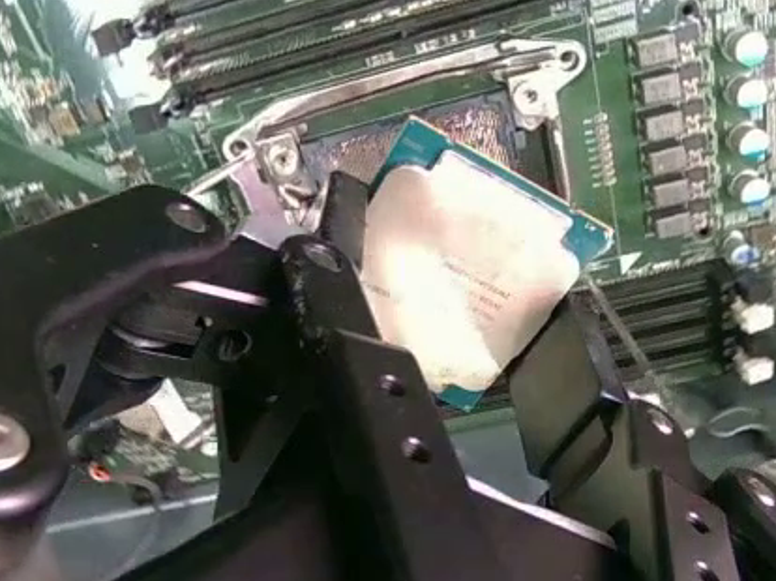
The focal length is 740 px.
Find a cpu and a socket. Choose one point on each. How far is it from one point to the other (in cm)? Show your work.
Cpu: at (471, 280), depth ≈ 13.9 cm
Socket: at (462, 111), depth ≈ 20.4 cm
Difference across the image ≈ 4.9 cm
Depth difference = 20.4 − 13.9 = 6.5 cm
Straight-line distance = √(difference across the image² + depth difference²) = √(4.9² + 6.5²) = 8.1 cm
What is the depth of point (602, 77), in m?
0.202
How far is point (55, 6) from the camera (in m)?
0.193
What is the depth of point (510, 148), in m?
0.209
